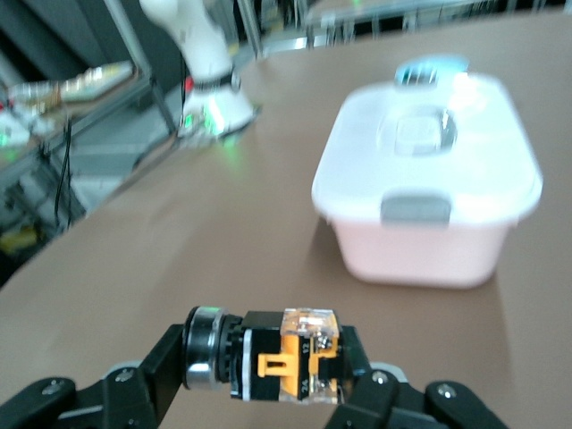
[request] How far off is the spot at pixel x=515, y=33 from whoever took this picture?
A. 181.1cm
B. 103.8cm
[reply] B.
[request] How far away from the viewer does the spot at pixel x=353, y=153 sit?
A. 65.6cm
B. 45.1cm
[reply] B.
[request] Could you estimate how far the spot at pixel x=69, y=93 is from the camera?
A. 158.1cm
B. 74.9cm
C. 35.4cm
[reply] A.
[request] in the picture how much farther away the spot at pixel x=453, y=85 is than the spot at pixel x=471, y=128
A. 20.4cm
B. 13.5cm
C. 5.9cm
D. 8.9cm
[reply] D.
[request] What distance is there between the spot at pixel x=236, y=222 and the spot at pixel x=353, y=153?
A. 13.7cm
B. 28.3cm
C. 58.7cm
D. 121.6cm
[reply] B.
